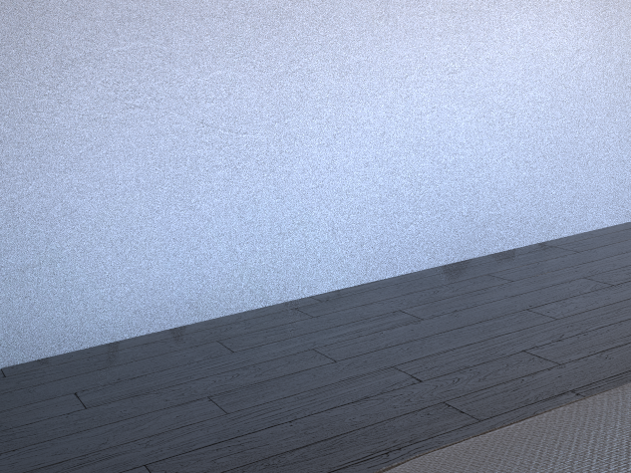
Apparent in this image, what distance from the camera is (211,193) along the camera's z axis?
9.79ft

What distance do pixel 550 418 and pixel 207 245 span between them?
205cm

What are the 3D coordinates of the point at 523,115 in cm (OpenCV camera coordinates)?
(83, -48, 351)

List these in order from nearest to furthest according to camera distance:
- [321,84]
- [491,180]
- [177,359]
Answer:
[177,359]
[321,84]
[491,180]

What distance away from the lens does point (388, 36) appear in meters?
3.20

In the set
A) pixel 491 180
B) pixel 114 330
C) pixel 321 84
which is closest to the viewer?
pixel 114 330

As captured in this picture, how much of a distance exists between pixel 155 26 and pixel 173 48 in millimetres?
86

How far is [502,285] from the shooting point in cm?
305

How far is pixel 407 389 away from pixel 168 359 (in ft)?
2.66

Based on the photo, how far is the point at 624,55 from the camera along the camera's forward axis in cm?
370

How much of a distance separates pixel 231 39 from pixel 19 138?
2.43 ft

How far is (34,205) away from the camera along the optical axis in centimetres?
275

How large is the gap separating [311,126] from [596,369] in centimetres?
139

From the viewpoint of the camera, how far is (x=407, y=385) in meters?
2.21

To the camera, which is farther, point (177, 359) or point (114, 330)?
point (114, 330)

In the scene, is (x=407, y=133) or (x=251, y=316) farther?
(x=407, y=133)

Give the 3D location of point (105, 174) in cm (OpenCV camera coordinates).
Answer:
(-65, -19, 283)

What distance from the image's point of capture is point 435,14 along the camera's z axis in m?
3.27

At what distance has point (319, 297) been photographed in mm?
3164

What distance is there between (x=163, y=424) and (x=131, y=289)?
0.84 meters

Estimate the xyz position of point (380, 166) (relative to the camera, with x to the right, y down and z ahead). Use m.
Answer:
(0.24, -0.25, 3.25)

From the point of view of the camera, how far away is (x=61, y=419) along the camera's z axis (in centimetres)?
226

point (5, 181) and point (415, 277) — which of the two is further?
point (415, 277)
